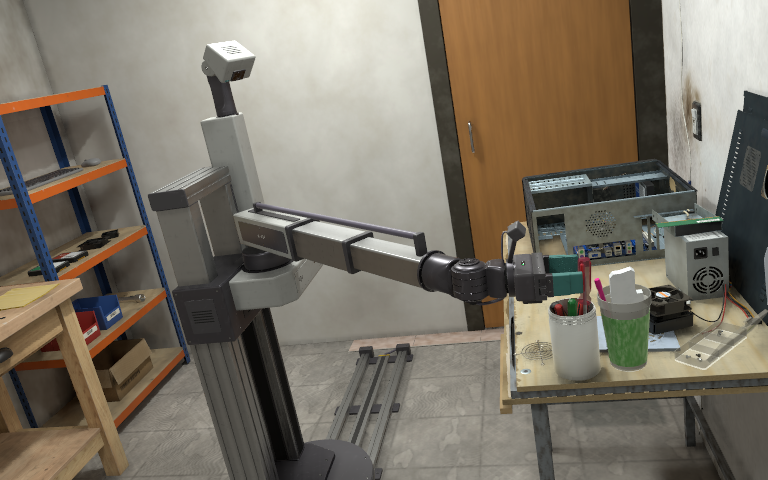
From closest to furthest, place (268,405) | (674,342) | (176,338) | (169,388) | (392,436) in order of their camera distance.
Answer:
(674,342)
(268,405)
(392,436)
(169,388)
(176,338)

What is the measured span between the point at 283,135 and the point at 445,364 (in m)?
1.423

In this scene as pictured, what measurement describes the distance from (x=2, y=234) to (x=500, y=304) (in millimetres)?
2468

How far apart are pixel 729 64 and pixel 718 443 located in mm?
1239

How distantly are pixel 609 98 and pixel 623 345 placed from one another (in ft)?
6.698

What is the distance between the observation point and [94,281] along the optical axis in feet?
11.708

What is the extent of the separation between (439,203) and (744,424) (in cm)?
177.3

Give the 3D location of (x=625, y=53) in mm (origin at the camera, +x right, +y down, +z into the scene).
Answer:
(1087, -839, 2852)

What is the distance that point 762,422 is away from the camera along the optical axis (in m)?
1.624

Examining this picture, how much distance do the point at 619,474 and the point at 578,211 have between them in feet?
3.597

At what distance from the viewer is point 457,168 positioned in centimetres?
315.1

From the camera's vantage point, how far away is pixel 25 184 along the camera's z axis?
2.806m

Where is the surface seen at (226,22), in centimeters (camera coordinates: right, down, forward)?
(-77.6, -107.1, 312.2)

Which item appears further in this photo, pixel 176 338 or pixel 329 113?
pixel 176 338

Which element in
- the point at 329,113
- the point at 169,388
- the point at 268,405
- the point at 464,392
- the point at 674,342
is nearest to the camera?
the point at 674,342

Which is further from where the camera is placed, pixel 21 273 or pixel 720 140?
pixel 21 273

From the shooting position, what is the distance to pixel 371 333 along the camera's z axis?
139.70 inches

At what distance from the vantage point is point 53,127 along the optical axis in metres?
3.364

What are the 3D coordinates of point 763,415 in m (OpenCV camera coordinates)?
(0.964, 0.446, 1.610)

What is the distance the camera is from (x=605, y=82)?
2.907m

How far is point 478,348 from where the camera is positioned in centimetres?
324.0

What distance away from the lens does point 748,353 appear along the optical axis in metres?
1.178

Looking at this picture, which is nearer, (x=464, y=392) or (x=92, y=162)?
(x=464, y=392)
